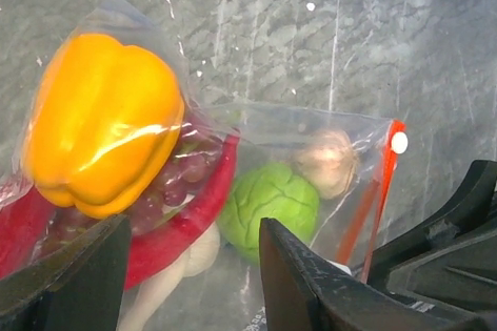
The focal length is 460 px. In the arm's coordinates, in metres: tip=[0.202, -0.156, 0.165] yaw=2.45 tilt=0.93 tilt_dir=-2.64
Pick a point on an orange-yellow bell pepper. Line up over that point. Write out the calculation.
Orange-yellow bell pepper: at (108, 107)
Where the gripper would land: (123, 196)
Error right in the image ≈ -0.011 m
Error up in the image ≈ 0.042 m
Image right, in the arm's axes = (cos(yaw), sin(yaw)) = (cos(2.45), sin(2.45)) = (-0.770, 0.638)
Image up, in the arm's axes = (-sin(yaw), cos(yaw)) = (-0.638, -0.770)
Move = error right × image right + error up × image up = -0.011 × (-0.770, 0.638) + 0.042 × (-0.638, -0.770) = (-0.018, -0.039) m
Target = tip + move = (0.202, -0.156) + (-0.018, -0.039) = (0.184, -0.195) m
Distance to move = √((-0.018)² + (-0.039)²) = 0.043 m
Lined up before moving (within 0.02 m)? 0.043 ≥ 0.02, so no
